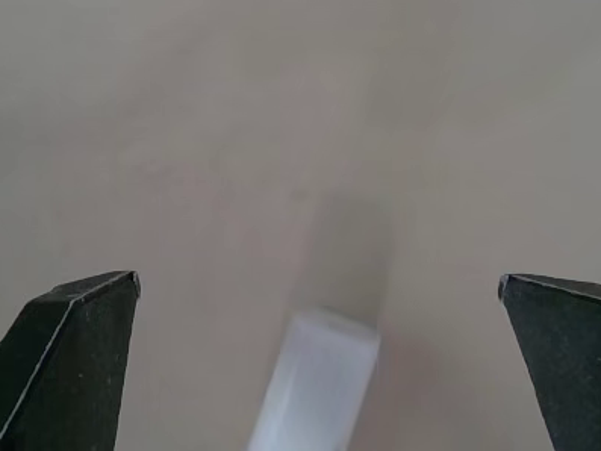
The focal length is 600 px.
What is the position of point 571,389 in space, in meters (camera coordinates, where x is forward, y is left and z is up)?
(0.083, -0.037, -0.023)

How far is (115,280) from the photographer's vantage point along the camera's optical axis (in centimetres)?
9.2

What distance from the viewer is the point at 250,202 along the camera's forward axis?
18.2cm

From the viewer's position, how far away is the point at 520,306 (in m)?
0.098

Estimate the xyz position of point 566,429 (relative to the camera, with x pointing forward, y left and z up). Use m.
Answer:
(0.084, -0.037, -0.028)

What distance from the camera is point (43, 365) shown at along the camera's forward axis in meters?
0.064

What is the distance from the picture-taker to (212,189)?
0.184 meters

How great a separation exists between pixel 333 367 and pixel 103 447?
8.3 centimetres

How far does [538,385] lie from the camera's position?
9.2cm

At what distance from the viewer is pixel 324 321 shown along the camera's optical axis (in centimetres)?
16.9

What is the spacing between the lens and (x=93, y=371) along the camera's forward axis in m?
0.078

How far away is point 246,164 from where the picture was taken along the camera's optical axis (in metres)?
0.185

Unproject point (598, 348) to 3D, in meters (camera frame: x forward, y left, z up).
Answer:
(0.077, -0.038, -0.016)
